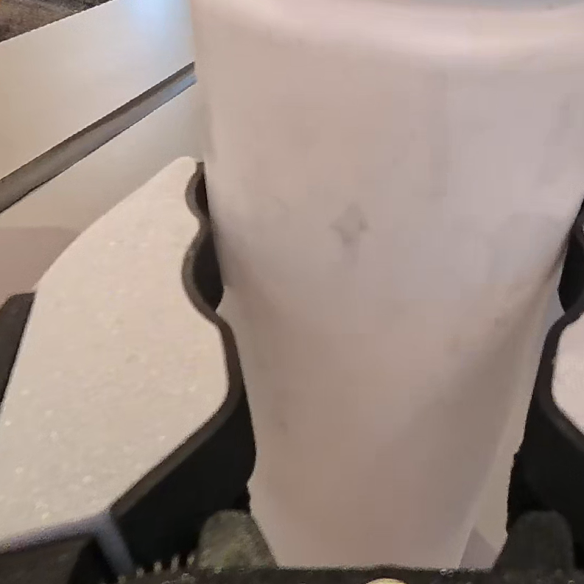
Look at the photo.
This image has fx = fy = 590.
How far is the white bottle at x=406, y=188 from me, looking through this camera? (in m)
0.077 m, roughly.
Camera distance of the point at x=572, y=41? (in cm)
Depth: 6.5 cm.
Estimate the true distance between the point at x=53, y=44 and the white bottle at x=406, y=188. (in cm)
Roughly 54.3 cm in a straight line.
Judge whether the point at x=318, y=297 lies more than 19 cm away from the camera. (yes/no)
No
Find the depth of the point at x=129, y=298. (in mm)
Maybe 93 mm.
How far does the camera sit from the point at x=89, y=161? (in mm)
388 mm or so.
